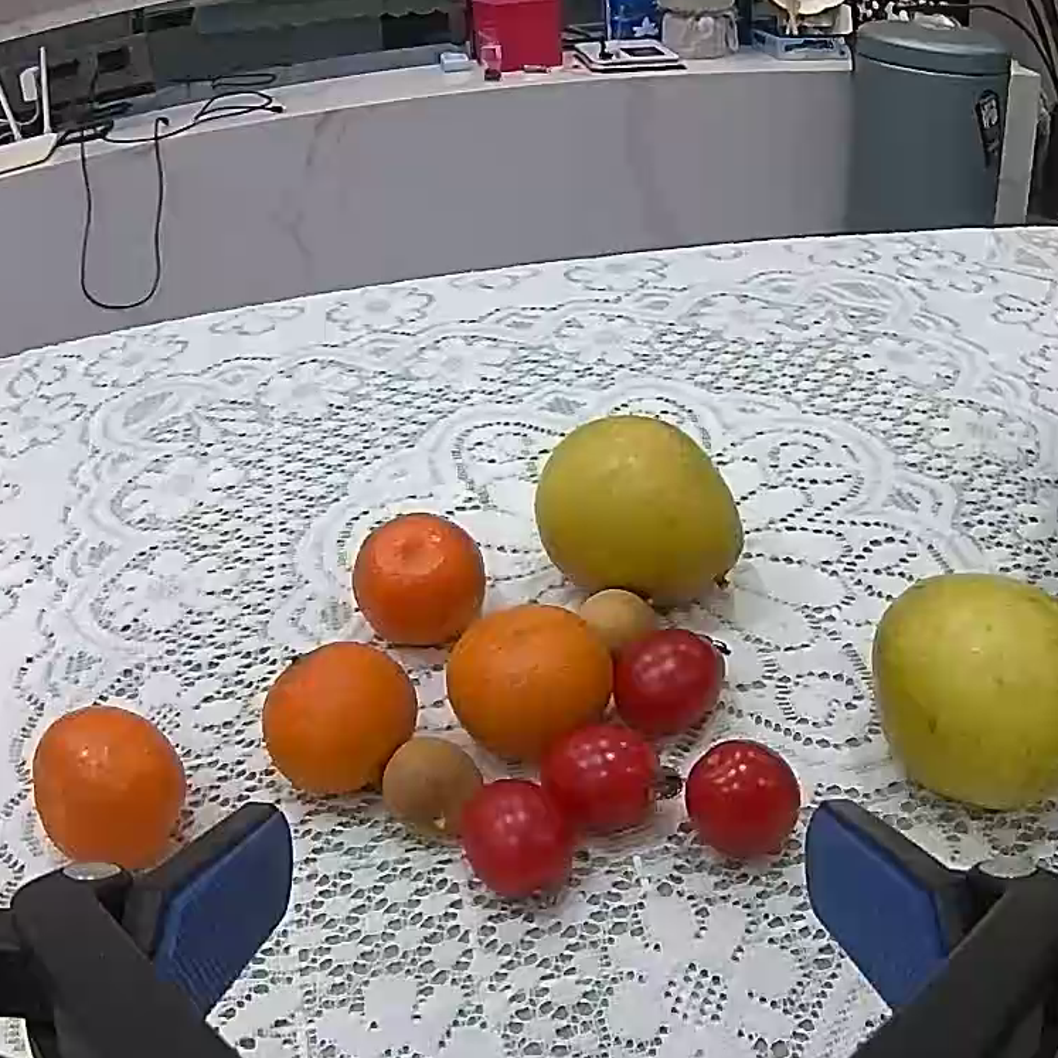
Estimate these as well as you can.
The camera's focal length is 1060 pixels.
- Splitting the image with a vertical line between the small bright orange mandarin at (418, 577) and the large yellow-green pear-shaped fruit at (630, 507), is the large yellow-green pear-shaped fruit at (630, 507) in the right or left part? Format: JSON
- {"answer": "right"}
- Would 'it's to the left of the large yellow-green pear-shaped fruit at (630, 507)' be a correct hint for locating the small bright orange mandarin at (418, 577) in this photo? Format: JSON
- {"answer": "yes"}
